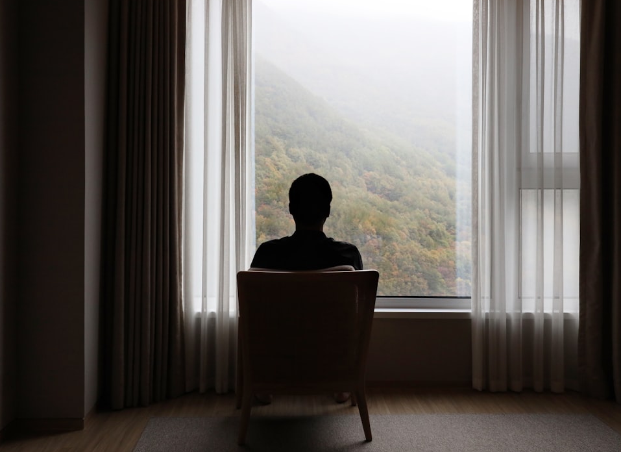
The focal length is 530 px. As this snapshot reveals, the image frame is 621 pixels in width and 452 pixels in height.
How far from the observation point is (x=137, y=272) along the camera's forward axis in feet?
8.50

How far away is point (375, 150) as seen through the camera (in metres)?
3.02

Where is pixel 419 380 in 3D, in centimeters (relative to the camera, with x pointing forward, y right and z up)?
(292, 60, -85)

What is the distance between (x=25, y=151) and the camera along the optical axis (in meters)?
2.24

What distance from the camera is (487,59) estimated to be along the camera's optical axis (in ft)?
9.17

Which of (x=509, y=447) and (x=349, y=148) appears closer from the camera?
(x=509, y=447)

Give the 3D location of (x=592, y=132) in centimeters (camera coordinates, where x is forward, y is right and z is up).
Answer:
(272, 144, 48)

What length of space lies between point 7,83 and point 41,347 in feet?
3.60

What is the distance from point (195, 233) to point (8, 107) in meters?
1.05

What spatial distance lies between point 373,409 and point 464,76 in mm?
1878

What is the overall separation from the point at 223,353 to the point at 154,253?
0.64 m

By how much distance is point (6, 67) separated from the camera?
212cm

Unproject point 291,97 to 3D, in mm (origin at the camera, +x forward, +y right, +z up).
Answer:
(2999, -110, 727)

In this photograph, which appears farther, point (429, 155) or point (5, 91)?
point (429, 155)

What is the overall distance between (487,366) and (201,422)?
153 cm

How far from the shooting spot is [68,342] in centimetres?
226

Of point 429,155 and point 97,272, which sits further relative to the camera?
point 429,155

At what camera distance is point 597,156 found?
2703 millimetres

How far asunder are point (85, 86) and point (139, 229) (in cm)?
70

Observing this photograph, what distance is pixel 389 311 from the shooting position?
2.90m

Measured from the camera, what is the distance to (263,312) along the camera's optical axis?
79.5 inches
